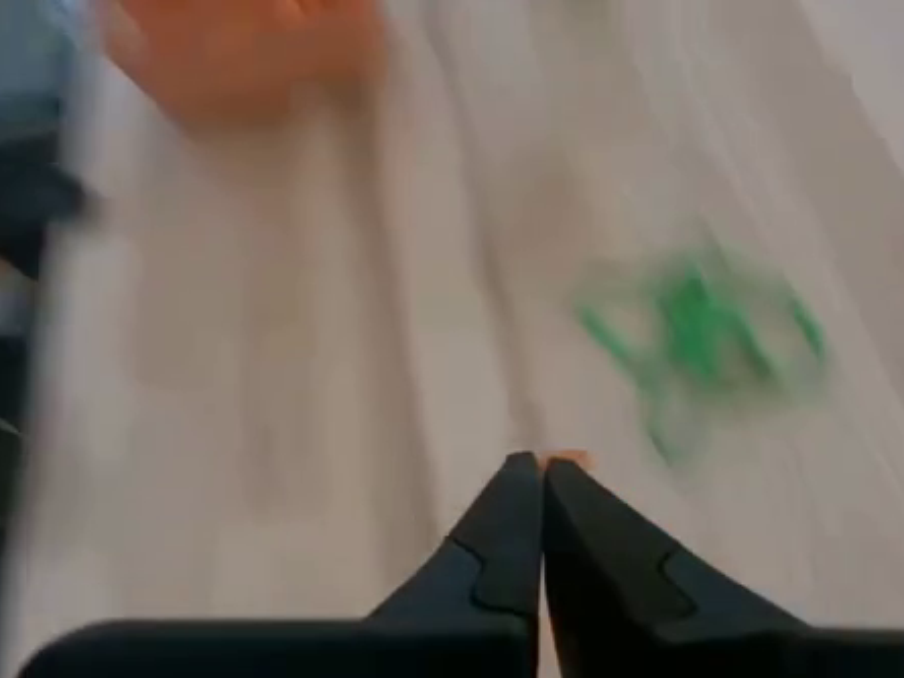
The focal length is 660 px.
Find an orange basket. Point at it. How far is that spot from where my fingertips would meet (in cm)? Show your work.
Where the fingertips would meet: pixel (547, 481), depth ≈ 10.9 cm
Orange basket: pixel (222, 57), depth ≈ 34.1 cm
Ahead = object depth - fingertip depth = 34.1 - 10.9 = 23.2 cm
Right of the fingertips ≈ -14.6 cm
Down from the fingertips ≈ -18.0 cm
Total distance = √(ahead² + right² + down²) = √(23.2² + (-14.6)² + (-18.0)²) = 32.8 cm
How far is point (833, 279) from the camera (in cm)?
28.0
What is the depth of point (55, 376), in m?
0.318
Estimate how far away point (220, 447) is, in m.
0.288
